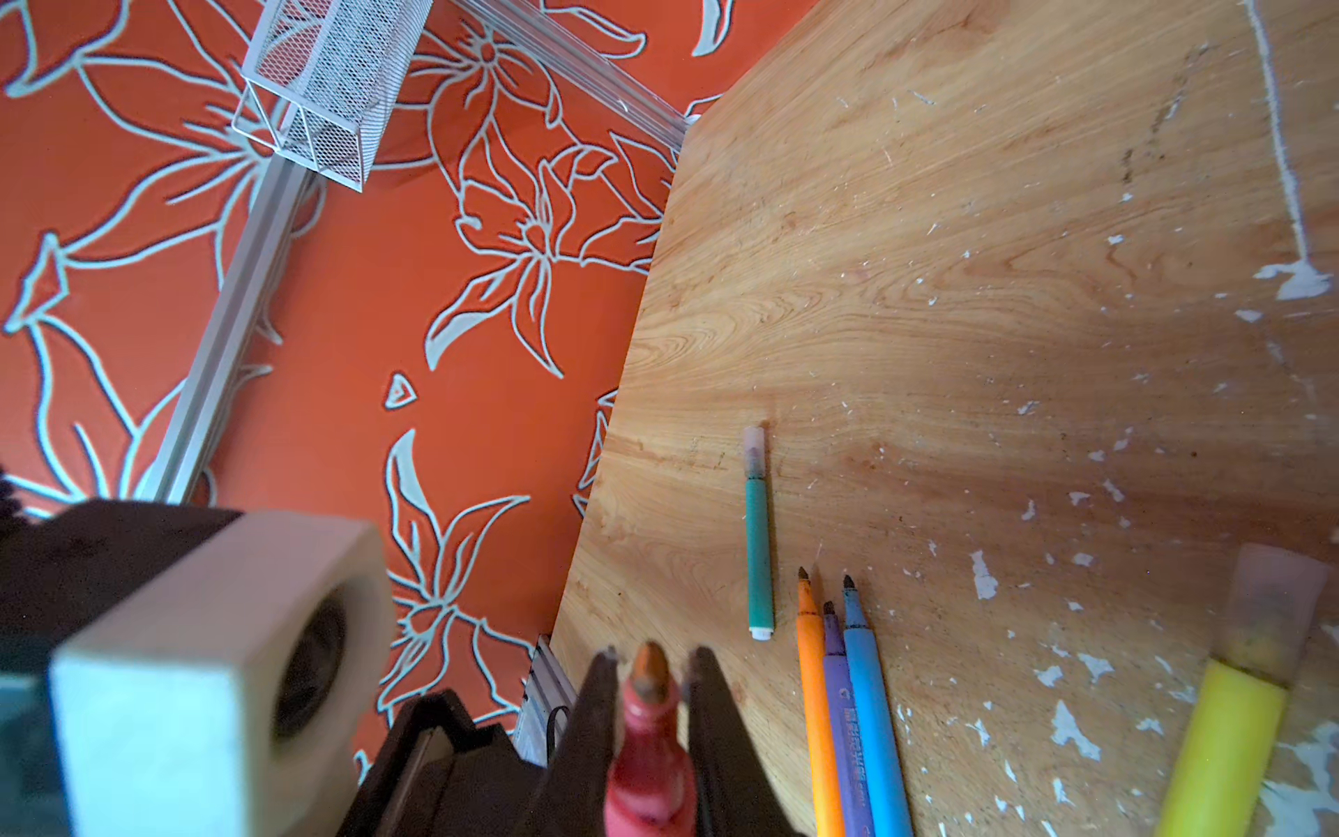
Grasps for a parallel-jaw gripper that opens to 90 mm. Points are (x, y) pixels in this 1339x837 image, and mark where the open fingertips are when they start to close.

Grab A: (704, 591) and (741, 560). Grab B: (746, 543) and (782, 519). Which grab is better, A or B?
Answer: B

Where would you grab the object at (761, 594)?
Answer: [[736, 532], [795, 525]]

